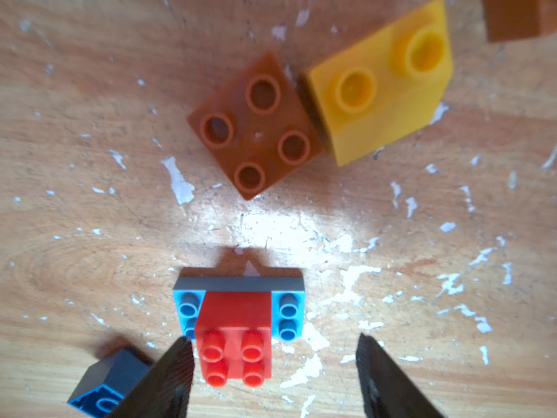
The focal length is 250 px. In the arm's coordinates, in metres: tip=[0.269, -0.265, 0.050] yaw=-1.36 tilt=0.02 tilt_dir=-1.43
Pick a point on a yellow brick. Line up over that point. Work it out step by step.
Yellow brick: at (384, 95)
Going straight down, the gripper lands at: (270, 318)
Gap right in the picture ≈ 0.029 m
Gap up in the picture ≈ 0.084 m
Picture right, in the arm's axes = (cos(yaw), sin(yaw)) = (cos(-1.36), sin(-1.36)) = (0.209, -0.978)
Picture up, in the arm's axes = (-sin(yaw), cos(yaw)) = (0.978, 0.209)
Move = gap right · picture right + gap up · picture up = 0.029 · (0.209, -0.978) + 0.084 · (0.978, 0.209) = (0.088, -0.011) m
Target = tip + move = (0.269, -0.265) + (0.088, -0.011) = (0.357, -0.276) m
Distance to move = √(0.088² + (-0.011)²) = 0.089 m
Lined up to begin with (within 0.02 m)? 0.089 ≥ 0.02, so no
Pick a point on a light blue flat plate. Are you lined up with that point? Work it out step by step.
Light blue flat plate: at (287, 315)
Going straight down, the gripper lands at: (270, 318)
Gap right in the picture ≈ 0.008 m
Gap up in the picture ≈ -0.008 m
Picture right, in the arm's axes = (cos(yaw), sin(yaw)) = (cos(-1.36), sin(-1.36)) = (0.209, -0.978)
Picture up, in the arm's axes = (-sin(yaw), cos(yaw)) = (0.978, 0.209)
Move = gap right · picture right + gap up · picture up = 0.008 · (0.209, -0.978) + (-0.008) · (0.978, 0.209) = (-0.006, -0.009) m
Target = tip + move = (0.269, -0.265) + (-0.006, -0.009) = (0.263, -0.274) m
Distance to move = √((-0.006)² + (-0.009)²) = 0.011 m
Lined up (within 0.02 m)? 0.011 < 0.02, so yes
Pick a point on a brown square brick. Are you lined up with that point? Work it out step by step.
Brown square brick: at (255, 130)
Going straight down, the gripper lands at: (270, 318)
Gap right in the picture ≈ -0.004 m
Gap up in the picture ≈ 0.075 m
Picture right, in the arm's axes = (cos(yaw), sin(yaw)) = (cos(-1.36), sin(-1.36)) = (0.209, -0.978)
Picture up, in the arm's axes = (-sin(yaw), cos(yaw)) = (0.978, 0.209)
Move = gap right · picture right + gap up · picture up = -0.004 · (0.209, -0.978) + 0.075 · (0.978, 0.209) = (0.073, 0.020) m
Target = tip + move = (0.269, -0.265) + (0.073, 0.020) = (0.342, -0.245) m
Distance to move = √(0.073² + 0.020²) = 0.076 m
Lined up (within 0.02 m)? 0.076 ≥ 0.02, so no
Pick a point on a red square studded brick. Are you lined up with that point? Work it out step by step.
Red square studded brick: at (234, 338)
Going straight down, the gripper lands at: (270, 318)
Gap right in the picture ≈ -0.015 m
Gap up in the picture ≈ -0.004 m
Picture right, in the arm's axes = (cos(yaw), sin(yaw)) = (cos(-1.36), sin(-1.36)) = (0.209, -0.978)
Picture up, in the arm's axes = (-sin(yaw), cos(yaw)) = (0.978, 0.209)
Move = gap right · picture right + gap up · picture up = -0.015 · (0.209, -0.978) + (-0.004) · (0.978, 0.209) = (-0.007, 0.014) m
Target = tip + move = (0.269, -0.265) + (-0.007, 0.014) = (0.262, -0.251) m
Distance to move = √((-0.007)² + 0.014²) = 0.016 m
Lined up (within 0.02 m)? 0.016 < 0.02, so yes
